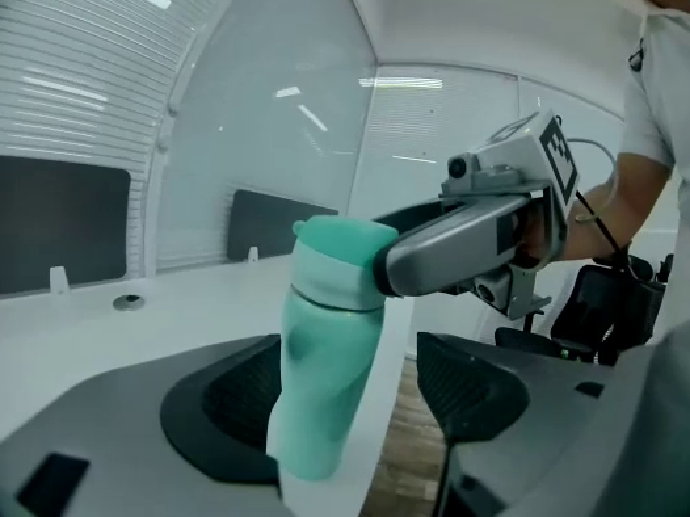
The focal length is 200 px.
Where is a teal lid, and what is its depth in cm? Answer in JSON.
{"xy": [349, 240], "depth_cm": 8.9}
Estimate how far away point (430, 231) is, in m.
0.083
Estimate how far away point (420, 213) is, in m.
0.164
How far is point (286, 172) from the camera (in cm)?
81.9
